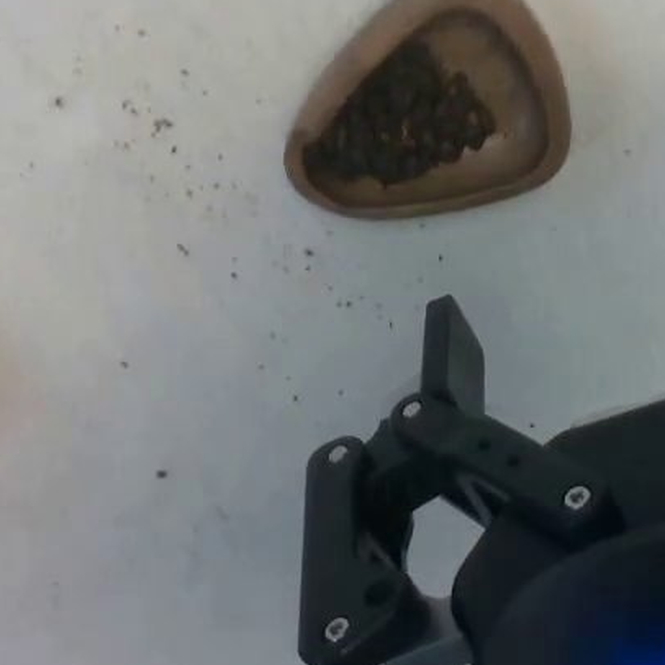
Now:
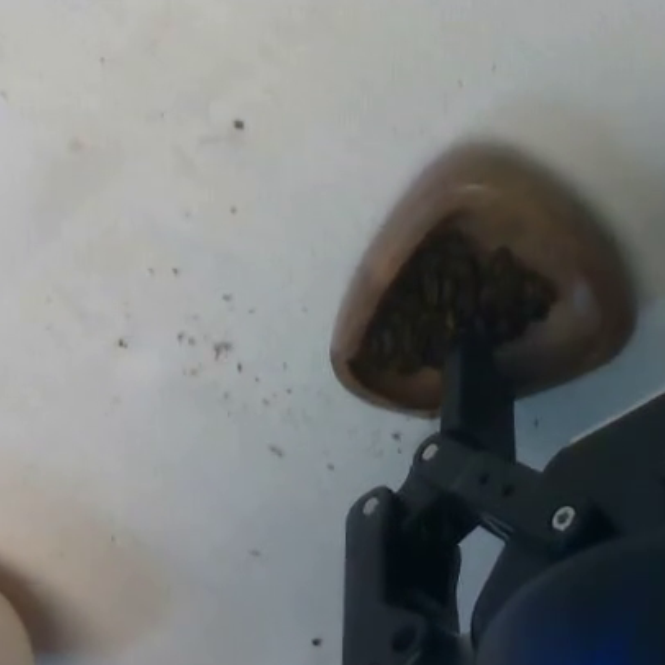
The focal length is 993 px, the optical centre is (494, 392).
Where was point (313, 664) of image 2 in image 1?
[150, 500]
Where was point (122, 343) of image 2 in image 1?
[59, 101]
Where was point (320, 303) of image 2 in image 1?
[275, 97]
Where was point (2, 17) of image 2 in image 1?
out of view
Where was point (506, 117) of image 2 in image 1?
out of view
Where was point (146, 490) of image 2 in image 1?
[31, 275]
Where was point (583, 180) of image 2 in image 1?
[541, 23]
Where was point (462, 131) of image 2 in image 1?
out of view
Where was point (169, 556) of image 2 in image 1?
[32, 356]
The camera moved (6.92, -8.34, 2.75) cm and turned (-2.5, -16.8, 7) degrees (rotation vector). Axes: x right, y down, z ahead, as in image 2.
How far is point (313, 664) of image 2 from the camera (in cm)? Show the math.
Same point in image 1: (150, 500)
Lens distortion: small
With the camera's turn undone = (150, 500) rotated by (2.5, 16.8, -7) degrees = (466, 473)
Parallax in y = 473 - 664 = -191 px
Pixels from centre = 473 - 392 = 81 px
Depth = (focal length * move down - pixels from centre * move ahead) / parallax = (993 * (-8.34) - 81 * 2.75) / (-191) = (-8281.62 - 222.75) / (-191) = -8504.37 / (-191) = 44.5 cm
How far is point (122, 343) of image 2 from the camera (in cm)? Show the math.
Same point in image 1: (59, 101)
Lens distortion: small
With the camera's turn undone = (59, 101) rotated by (2.5, 16.8, -7) degrees = (339, 114)
Parallax in y = 114 - 343 = -229 px
Pixels from centre = 114 - 392 = -278 px
Depth = (focal length * move down - pixels from centre * move ahead) / parallax = (993 * (-8.34) - (-278) * 2.75) / (-229) = (-8281.62 - (-764.5)) / (-229) = -7517.12 / (-229) = 32.8 cm
